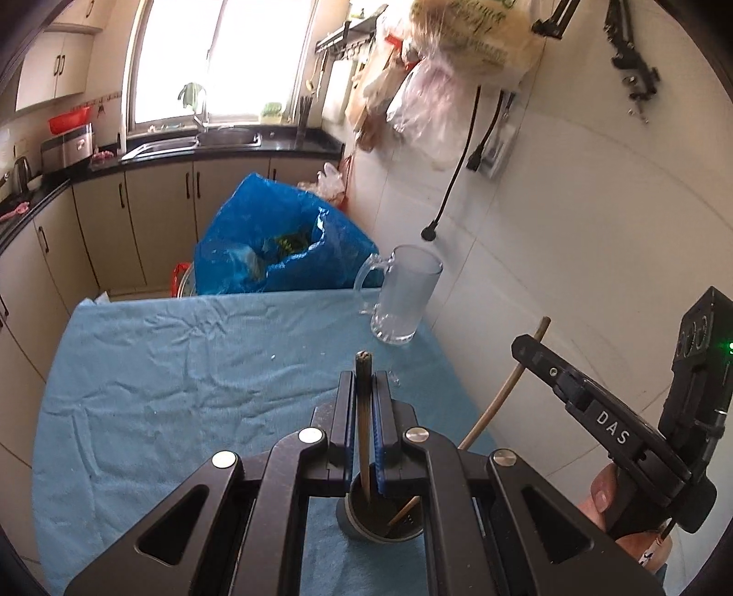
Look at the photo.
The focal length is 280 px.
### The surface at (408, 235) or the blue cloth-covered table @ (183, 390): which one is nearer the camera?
blue cloth-covered table @ (183, 390)

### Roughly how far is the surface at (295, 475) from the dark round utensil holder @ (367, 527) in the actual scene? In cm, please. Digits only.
19.4

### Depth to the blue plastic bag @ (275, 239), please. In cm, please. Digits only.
71.9

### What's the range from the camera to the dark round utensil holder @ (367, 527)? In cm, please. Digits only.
18.7

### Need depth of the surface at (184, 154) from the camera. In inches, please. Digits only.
36.7

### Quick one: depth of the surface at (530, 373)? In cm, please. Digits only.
42.6

